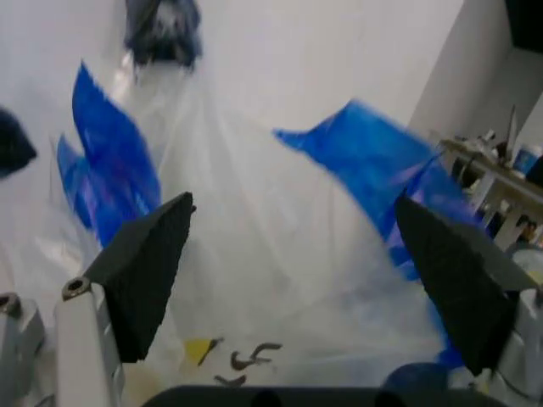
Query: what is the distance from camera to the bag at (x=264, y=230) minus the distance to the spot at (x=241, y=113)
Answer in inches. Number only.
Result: 3.9
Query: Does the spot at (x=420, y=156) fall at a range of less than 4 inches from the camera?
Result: No.
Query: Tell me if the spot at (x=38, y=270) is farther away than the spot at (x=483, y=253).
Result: Yes.
